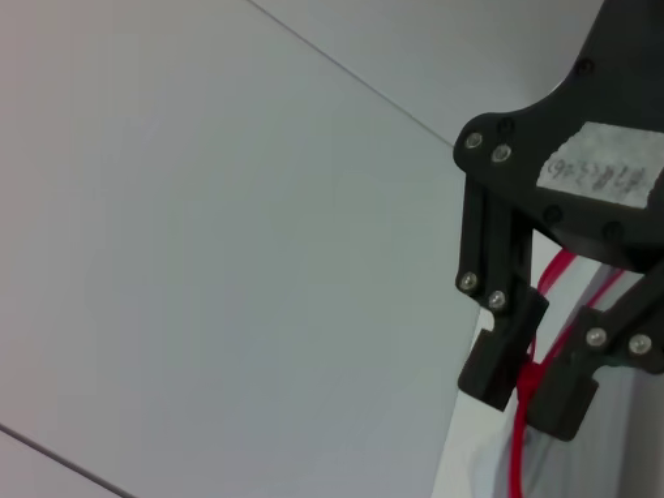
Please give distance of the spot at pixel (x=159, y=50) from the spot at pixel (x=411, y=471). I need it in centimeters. 33.7cm
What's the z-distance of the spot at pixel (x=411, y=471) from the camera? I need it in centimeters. 50.4cm
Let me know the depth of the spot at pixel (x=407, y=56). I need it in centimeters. 70.9cm
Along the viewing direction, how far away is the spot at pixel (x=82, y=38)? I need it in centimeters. 53.6cm
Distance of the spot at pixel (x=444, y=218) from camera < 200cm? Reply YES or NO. YES
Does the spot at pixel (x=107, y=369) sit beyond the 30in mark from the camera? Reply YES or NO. NO
